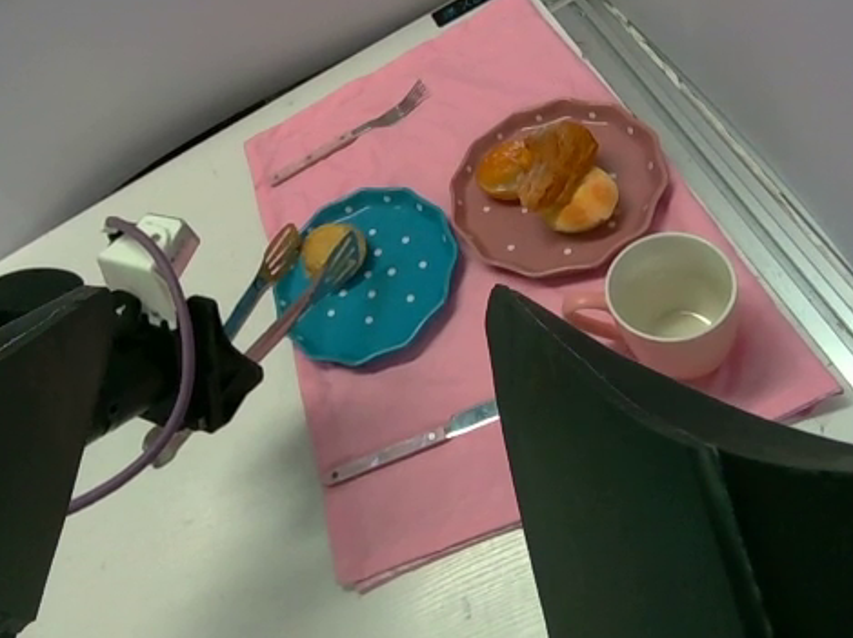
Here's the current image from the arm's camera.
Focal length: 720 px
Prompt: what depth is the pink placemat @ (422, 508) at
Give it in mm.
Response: 573 mm

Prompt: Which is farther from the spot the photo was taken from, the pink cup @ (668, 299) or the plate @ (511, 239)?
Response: The plate

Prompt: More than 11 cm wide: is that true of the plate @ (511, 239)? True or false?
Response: True

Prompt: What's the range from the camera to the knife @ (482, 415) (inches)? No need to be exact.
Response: 23 in

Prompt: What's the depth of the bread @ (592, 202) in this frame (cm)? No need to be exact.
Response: 60 cm

